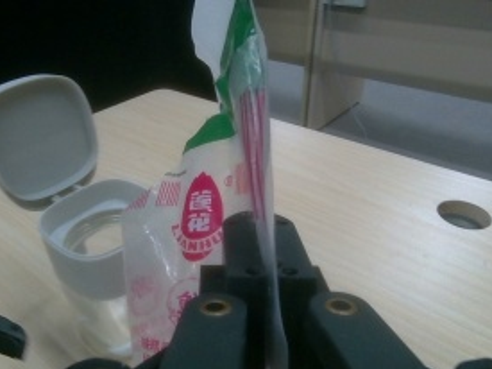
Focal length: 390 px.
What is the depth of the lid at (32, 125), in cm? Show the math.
Actual size ≈ 7.7 cm
Endpoints: (17, 79), (56, 195)
Size in the image = √((56 - 17)² + (195 - 79)²) = 122 px
Depth = focal length × actual size / size in the image = 390 × 7.7 / 122 = 24.6 cm
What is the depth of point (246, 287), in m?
0.079
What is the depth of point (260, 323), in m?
0.080
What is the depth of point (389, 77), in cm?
154.6
